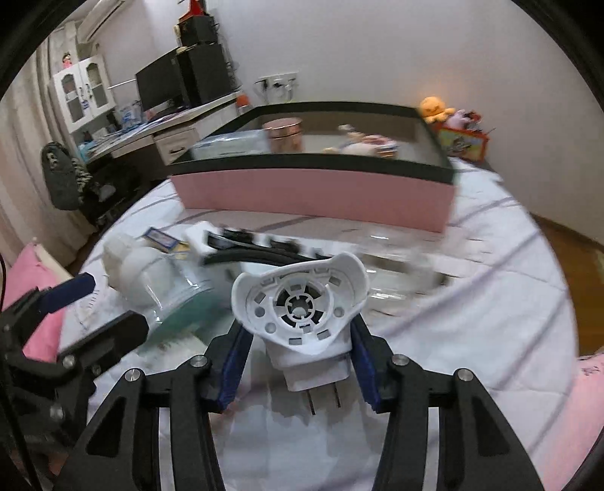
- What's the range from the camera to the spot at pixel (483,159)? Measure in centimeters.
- 82 cm.
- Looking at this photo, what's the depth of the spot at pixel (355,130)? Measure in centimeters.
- 32 cm.
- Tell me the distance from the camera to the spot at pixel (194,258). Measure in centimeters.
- 14 cm.
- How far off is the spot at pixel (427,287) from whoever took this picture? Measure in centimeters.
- 13 cm.
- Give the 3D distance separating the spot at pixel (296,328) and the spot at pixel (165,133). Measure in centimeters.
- 124 cm.
